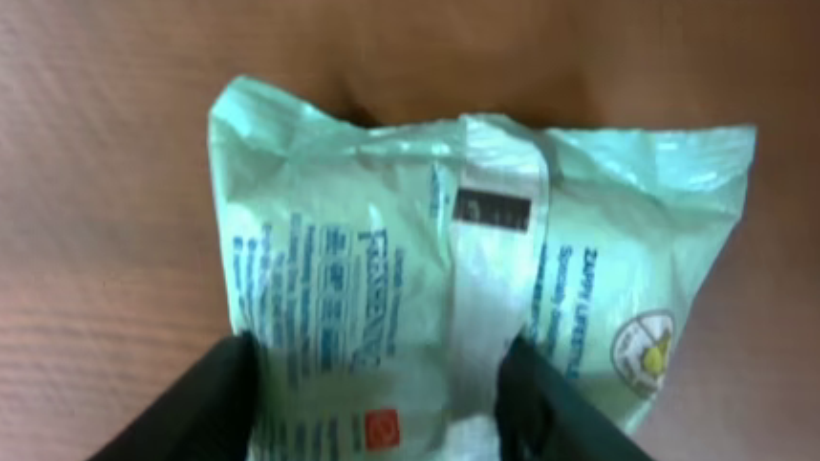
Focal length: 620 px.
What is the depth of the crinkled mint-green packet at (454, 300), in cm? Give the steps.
Physical size ≈ 7.1 cm
Edge pixels: (227, 278), (683, 323)
Apparent size = √((683 - 227)² + (323 - 278)²) = 458 px
Distance from the camera = focal length · physical size / apparent size = 620 · 7.1 / 458 = 9.6 cm
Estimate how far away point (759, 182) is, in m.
0.116
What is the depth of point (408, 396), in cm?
9.3
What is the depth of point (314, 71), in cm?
10.8
